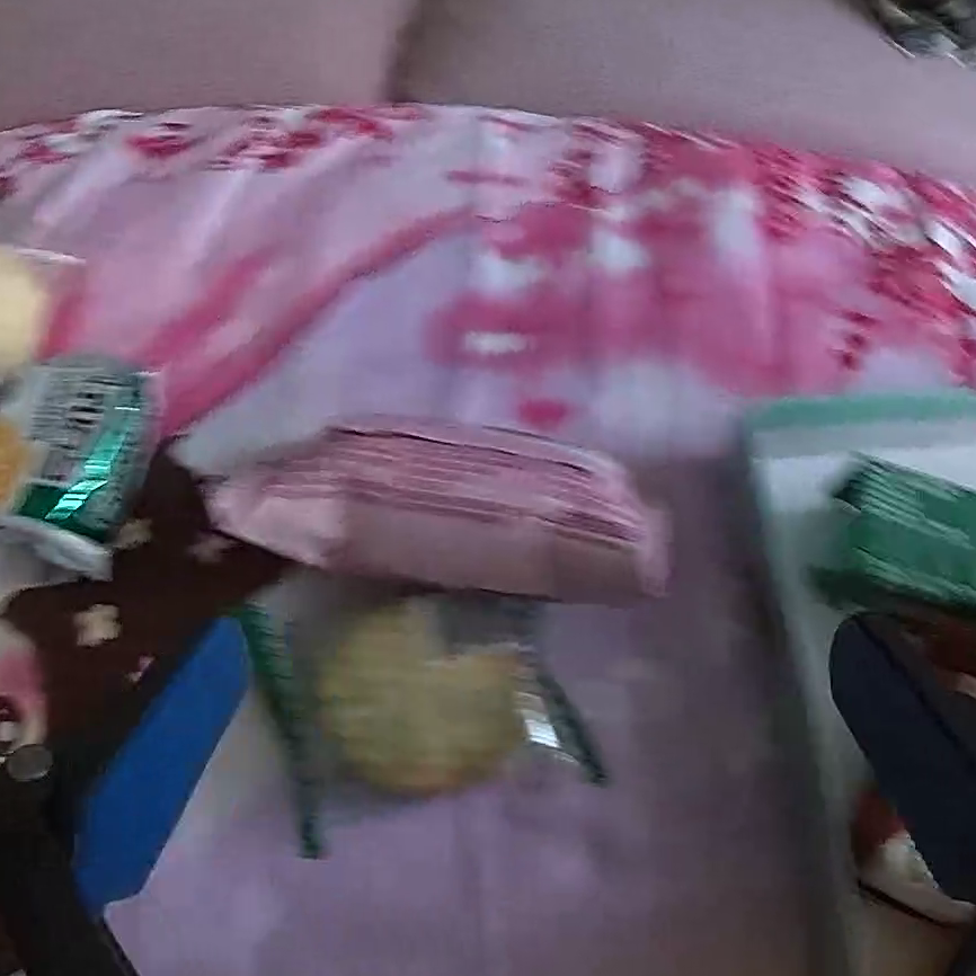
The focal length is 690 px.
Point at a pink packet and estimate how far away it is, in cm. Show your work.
Pixel: (452, 506)
Endpoints: (432, 586), (452, 423)
Span in pixels = √((452 − 432)² + (586 − 423)²) = 164 px
Real span ≈ 4.0 cm
Distance from the camera = focal length × real span / span in pixels = 690 × 4.0 / 164 = 16.8 cm
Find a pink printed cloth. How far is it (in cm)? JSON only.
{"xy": [551, 943], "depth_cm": 13.4}
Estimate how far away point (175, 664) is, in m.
0.08
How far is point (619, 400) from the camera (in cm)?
22.5
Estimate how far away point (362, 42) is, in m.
0.42
